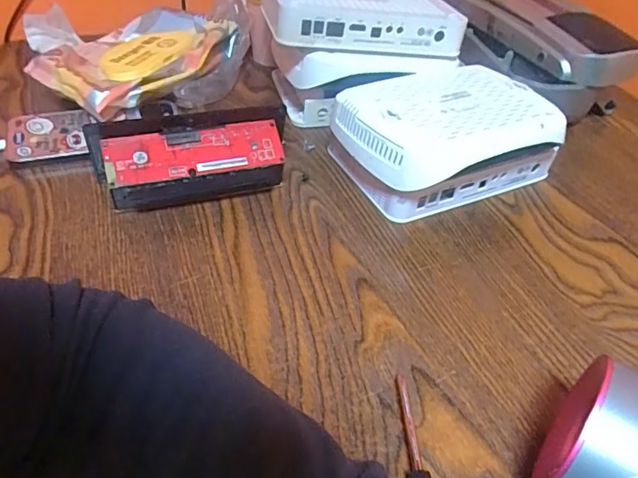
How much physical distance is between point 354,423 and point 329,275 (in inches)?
4.41

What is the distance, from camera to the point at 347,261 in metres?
0.38

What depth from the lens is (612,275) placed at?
0.39 m

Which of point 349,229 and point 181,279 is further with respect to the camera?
point 349,229

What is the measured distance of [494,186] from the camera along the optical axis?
439 mm

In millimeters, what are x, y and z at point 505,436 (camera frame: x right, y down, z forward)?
(105, 111, 292)

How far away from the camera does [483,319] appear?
349 millimetres

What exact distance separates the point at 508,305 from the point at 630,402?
5.45 inches

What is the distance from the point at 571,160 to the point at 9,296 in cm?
48.3

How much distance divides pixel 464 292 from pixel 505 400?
0.08m

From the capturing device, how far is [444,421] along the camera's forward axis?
296mm

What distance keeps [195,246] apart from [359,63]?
8.58 inches

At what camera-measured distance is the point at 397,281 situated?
0.37 meters

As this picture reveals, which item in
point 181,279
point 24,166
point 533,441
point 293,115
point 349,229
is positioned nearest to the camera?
point 533,441

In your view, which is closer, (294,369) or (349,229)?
(294,369)

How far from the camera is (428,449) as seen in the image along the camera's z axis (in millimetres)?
282

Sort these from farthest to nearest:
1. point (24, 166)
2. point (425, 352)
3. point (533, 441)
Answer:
1. point (24, 166)
2. point (425, 352)
3. point (533, 441)

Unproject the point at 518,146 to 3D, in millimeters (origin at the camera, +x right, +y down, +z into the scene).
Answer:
(149, -69, 386)

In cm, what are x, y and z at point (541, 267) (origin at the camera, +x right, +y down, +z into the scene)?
(16.7, 2.2, 38.9)

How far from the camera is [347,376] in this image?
0.31 meters

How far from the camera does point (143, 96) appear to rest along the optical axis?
49.2cm

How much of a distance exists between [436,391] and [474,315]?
6.7cm

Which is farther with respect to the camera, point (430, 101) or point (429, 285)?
point (430, 101)
